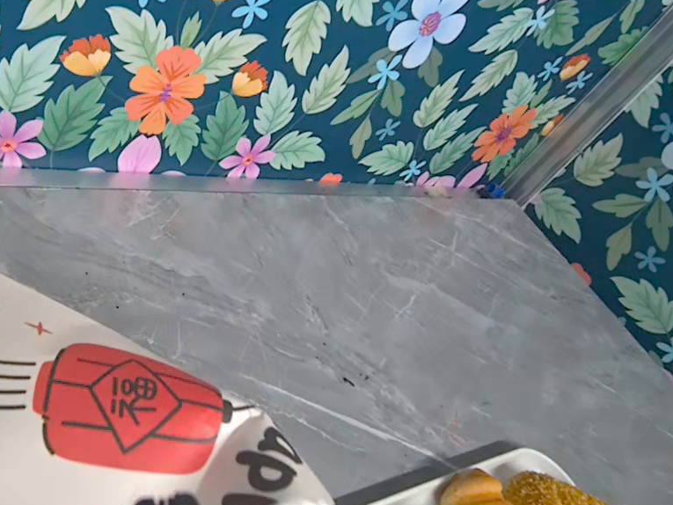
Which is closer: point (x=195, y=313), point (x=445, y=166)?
point (x=195, y=313)
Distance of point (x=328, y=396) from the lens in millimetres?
approx. 470 mm
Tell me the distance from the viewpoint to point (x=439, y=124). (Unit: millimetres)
approx. 737 mm
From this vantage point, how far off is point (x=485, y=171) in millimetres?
approx. 882 mm
